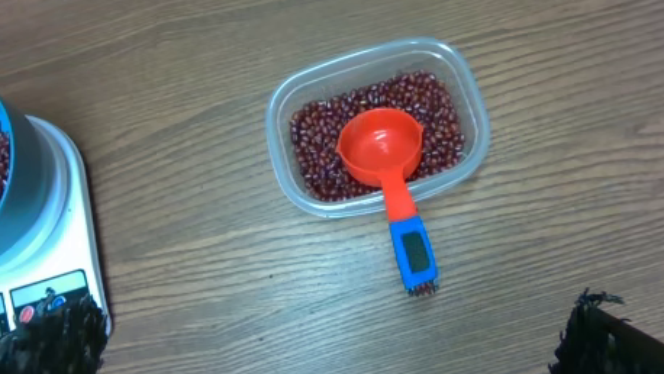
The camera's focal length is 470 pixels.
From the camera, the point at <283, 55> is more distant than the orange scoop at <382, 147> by 62 millimetres.
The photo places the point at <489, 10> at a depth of 428 millimetres.
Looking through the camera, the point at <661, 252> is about 373 millimetres away.
